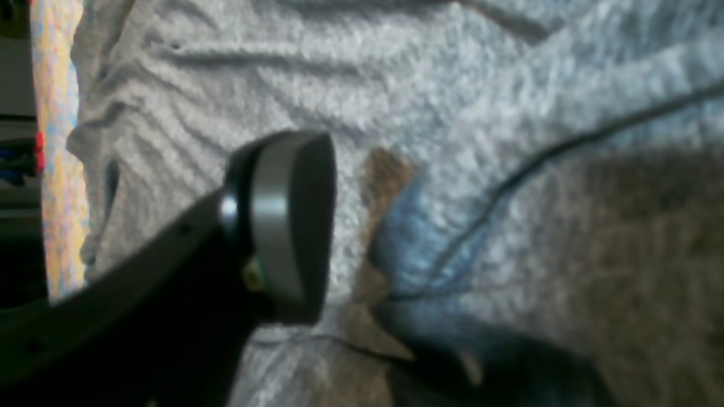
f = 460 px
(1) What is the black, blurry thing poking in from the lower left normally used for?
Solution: Gripping things
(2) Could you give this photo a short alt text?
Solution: A dark gripper finger hovers close to rumpled grey heathered fabric.
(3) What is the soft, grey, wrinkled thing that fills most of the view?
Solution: Crumpled grey fabric
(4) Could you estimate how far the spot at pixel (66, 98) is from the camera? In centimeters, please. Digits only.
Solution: 66.4
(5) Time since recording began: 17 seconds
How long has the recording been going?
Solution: 17 seconds
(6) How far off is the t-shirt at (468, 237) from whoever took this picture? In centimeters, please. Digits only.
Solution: 10.3
